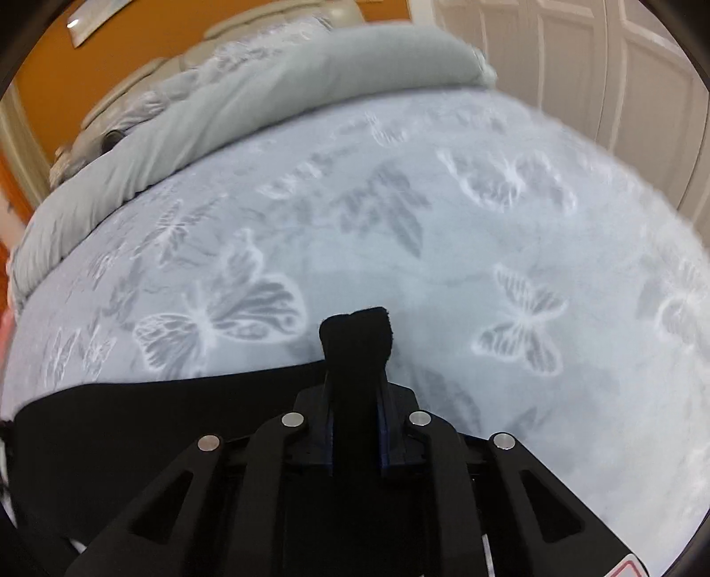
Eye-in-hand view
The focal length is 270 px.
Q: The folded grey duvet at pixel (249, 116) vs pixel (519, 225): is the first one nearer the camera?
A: No.
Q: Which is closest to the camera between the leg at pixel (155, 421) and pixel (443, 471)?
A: Pixel (443, 471) sits closer.
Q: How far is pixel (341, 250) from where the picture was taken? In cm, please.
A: Close to 18.8 centimetres.
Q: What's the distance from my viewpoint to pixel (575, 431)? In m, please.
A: I'd say 0.090 metres.
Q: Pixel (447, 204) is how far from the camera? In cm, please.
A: Depth: 19.6 centimetres.
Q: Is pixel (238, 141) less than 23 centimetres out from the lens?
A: No.
